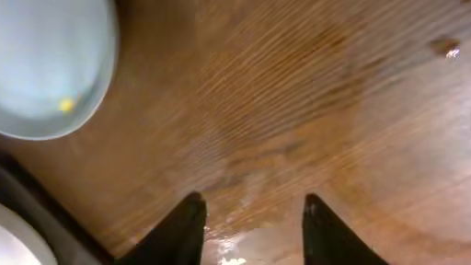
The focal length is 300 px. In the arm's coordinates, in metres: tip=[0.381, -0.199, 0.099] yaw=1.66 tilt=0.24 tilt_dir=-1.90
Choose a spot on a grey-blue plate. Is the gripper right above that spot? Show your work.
Grey-blue plate: at (23, 26)
Where the gripper would land: (286, 102)
Gap right in the picture ~ -0.198 m
Gap up in the picture ~ 0.042 m
Picture right, in the arm's axes = (cos(yaw), sin(yaw)) = (cos(1.66), sin(1.66)) = (-0.089, 0.996)
Picture up, in the arm's axes = (-sin(yaw), cos(yaw)) = (-0.996, -0.089)
Move = gap right * picture right + gap up * picture up = -0.198 * (-0.089, 0.996) + 0.042 * (-0.996, -0.089) = (-0.024, -0.201) m
New position = tip + move = (0.381, -0.199) + (-0.024, -0.201) = (0.357, -0.400) m
Distance to move = sqrt((-0.024)**2 + (-0.201)**2) = 0.202 m
Lined up (within 0.02 m)? 0.202 >= 0.02, so no
